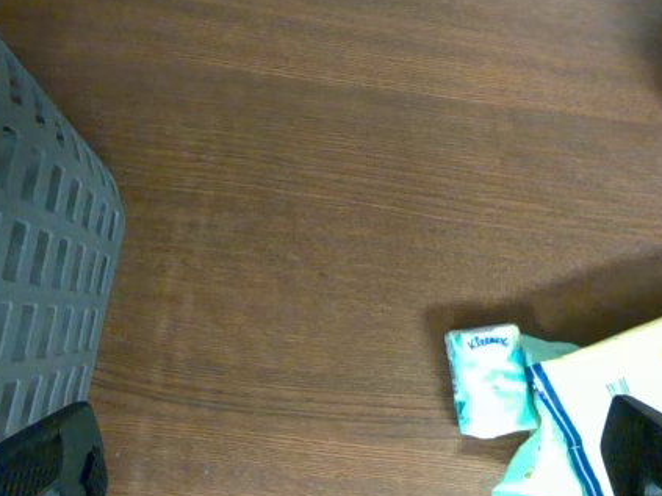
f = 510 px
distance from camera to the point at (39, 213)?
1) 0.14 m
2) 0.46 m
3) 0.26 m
3

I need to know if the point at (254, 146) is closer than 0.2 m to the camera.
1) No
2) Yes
1

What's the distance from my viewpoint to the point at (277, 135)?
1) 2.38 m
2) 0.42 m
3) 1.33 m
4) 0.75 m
2

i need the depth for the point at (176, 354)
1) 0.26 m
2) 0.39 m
2

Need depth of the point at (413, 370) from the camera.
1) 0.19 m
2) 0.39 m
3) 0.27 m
2

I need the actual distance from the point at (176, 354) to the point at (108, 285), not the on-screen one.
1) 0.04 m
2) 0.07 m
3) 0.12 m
2

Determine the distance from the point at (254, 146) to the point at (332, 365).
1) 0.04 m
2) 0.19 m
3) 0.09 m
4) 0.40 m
2

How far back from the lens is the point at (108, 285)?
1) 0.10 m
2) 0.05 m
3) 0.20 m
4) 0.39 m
4

